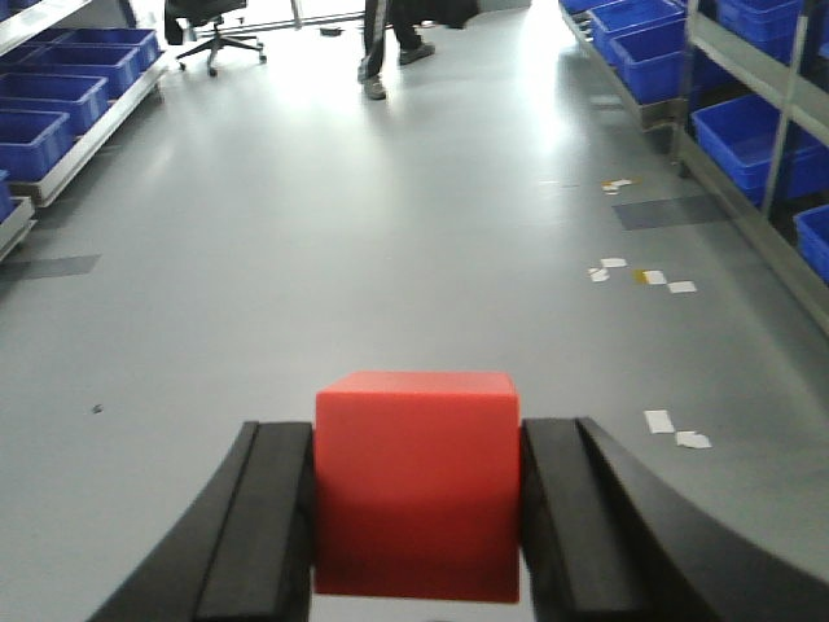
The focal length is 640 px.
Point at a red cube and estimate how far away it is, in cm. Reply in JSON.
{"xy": [416, 447], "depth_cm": 10.4}
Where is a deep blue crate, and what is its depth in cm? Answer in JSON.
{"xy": [738, 128], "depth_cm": 202.2}
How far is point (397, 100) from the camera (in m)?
3.260
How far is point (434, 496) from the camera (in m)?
0.106
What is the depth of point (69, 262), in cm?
227.2
